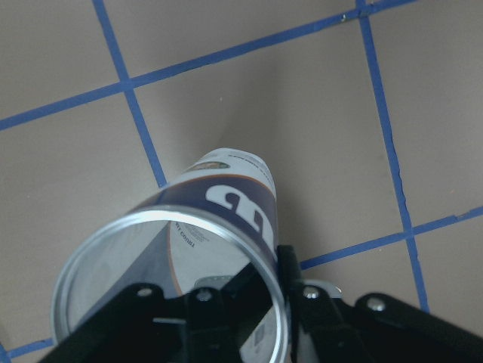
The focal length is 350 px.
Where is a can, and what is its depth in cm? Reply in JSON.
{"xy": [189, 238], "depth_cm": 22.2}
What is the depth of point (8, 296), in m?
0.382
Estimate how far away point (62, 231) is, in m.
0.370
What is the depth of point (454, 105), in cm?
36.2
